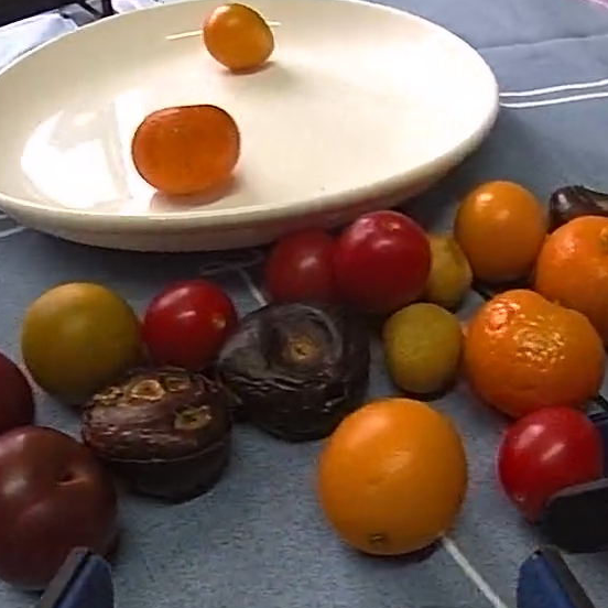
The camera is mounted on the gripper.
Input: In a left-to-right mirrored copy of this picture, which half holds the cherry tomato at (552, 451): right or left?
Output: Left
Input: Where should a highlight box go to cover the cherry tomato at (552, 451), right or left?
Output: Right
